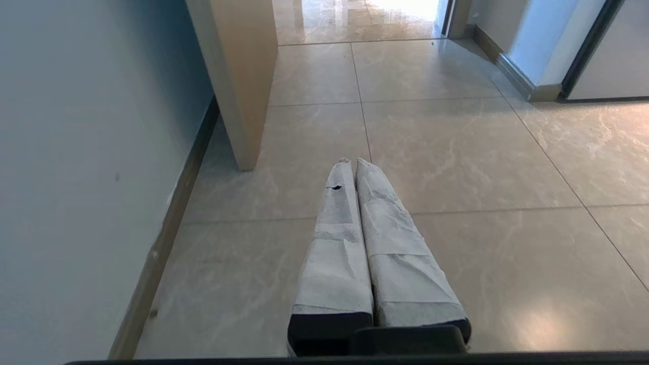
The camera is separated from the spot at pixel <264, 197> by 1050 millimetres.
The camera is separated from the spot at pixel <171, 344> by 745 millimetres.
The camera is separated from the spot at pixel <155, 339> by 754 millimetres.
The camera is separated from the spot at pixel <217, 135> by 1289 millimetres.
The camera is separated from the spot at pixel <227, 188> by 1084 millimetres.
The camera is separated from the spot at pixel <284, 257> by 895 millimetres.
